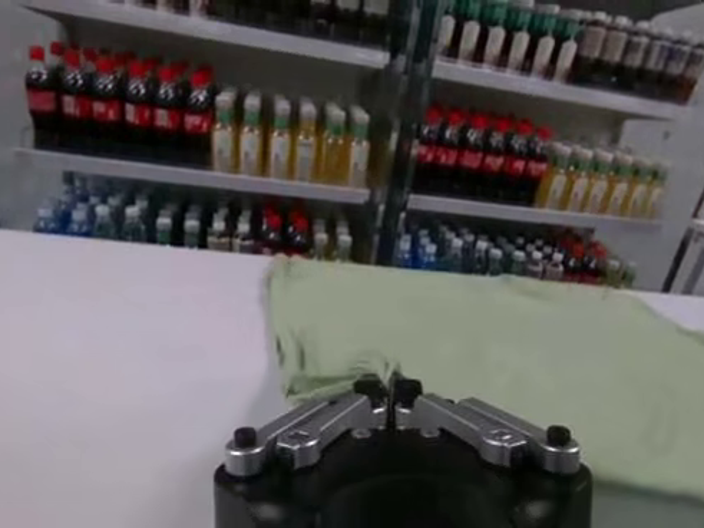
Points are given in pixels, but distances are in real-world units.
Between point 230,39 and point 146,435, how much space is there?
105.9 cm

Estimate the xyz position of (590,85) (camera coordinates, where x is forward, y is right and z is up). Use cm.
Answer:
(139.3, 70.6, 52.8)

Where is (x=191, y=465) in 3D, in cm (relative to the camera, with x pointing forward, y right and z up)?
(30.2, -10.3, -12.9)

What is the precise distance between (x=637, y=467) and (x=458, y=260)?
3.644 ft

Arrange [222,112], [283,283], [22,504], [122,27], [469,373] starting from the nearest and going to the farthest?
[22,504]
[469,373]
[283,283]
[222,112]
[122,27]

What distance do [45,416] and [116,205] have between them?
1.082 metres

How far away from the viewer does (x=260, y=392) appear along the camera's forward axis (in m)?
0.376

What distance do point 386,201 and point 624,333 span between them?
2.516ft

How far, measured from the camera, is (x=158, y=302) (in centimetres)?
47.1

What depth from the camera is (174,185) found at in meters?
1.455

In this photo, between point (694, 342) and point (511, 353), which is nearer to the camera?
point (511, 353)

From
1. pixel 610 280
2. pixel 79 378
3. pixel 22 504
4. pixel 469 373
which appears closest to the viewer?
pixel 22 504

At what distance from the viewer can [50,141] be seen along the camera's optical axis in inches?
46.34

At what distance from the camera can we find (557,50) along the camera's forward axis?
1328mm

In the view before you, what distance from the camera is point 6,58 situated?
1133 millimetres

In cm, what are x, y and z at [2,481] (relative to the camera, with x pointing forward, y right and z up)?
(27.1, -20.2, -12.5)

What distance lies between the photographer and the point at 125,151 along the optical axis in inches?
47.72

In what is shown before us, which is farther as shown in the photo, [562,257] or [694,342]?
[562,257]

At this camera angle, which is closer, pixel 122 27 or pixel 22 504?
pixel 22 504

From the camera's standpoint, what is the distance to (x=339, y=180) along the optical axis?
1.329 meters

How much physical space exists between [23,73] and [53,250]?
885mm

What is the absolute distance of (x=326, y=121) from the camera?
128.8 cm

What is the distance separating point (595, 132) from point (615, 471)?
5.578 ft
